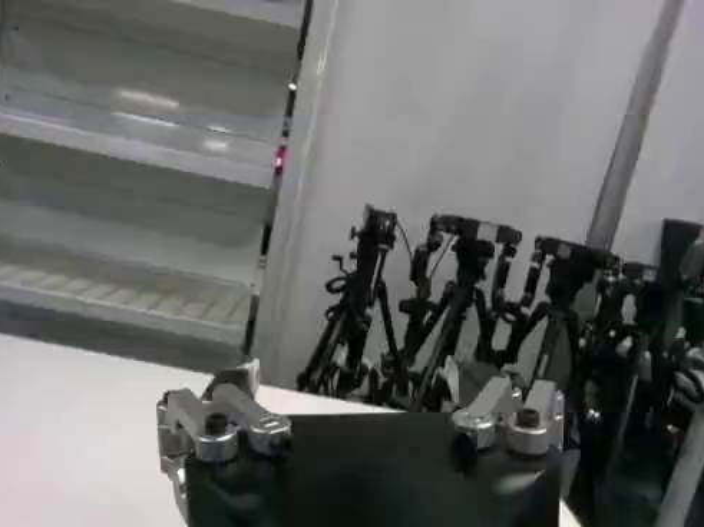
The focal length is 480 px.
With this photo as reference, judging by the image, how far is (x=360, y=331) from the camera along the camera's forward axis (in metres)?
1.105

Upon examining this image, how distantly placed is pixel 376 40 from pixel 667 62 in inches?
37.78

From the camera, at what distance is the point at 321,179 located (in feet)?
5.057

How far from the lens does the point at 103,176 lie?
138.3 centimetres

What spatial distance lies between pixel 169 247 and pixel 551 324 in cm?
111.2

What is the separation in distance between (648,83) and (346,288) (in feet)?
4.076

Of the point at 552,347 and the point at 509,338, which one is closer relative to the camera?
the point at 552,347

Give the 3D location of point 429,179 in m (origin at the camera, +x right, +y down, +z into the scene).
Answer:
(0.258, -0.278, 1.594)

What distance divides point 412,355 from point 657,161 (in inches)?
45.25

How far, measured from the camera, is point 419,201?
1.601m

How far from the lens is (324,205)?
1.552m

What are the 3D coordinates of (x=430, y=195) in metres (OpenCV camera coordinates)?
(0.264, -0.227, 1.604)

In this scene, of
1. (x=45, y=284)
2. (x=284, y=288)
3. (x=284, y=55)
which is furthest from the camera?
(x=284, y=288)

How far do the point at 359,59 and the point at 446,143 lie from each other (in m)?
0.388

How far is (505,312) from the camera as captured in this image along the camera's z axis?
138.7 centimetres

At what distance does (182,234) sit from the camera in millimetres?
1418

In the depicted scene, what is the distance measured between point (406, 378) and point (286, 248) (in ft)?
1.732

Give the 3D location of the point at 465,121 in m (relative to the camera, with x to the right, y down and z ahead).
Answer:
(0.371, -0.467, 1.570)

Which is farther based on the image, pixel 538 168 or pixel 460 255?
pixel 538 168

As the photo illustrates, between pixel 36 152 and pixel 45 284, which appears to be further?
pixel 36 152

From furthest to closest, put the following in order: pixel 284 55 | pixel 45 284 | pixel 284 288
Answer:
pixel 284 288, pixel 284 55, pixel 45 284

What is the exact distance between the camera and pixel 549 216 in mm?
1665

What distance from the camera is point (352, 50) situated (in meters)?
1.490
